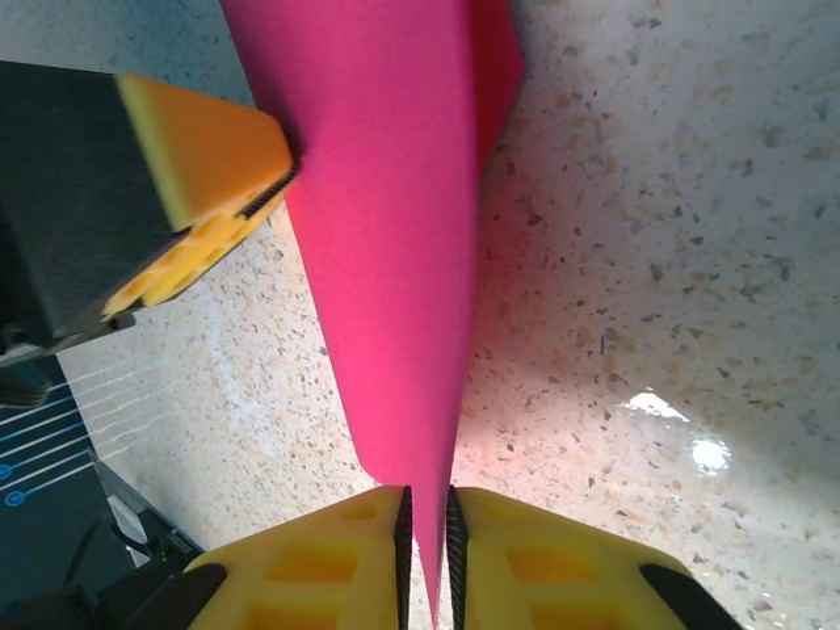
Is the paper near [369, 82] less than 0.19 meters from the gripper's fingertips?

Yes.

